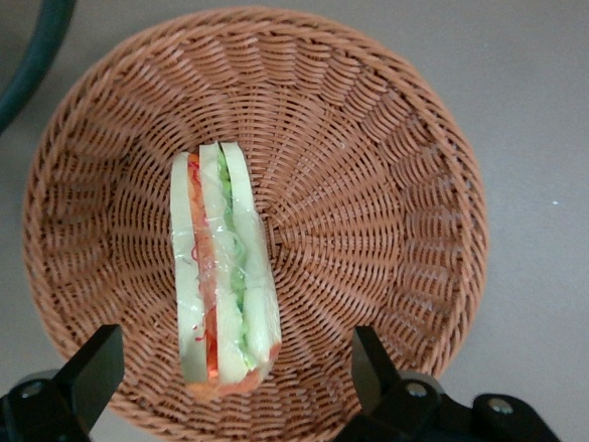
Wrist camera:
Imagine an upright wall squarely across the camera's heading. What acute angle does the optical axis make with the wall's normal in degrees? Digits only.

79

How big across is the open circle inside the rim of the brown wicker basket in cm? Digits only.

26.9

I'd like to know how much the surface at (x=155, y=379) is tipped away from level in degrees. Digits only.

55

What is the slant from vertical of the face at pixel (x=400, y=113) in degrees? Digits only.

31

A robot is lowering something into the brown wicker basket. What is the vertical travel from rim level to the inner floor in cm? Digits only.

4.2

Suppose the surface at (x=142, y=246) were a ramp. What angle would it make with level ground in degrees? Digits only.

1

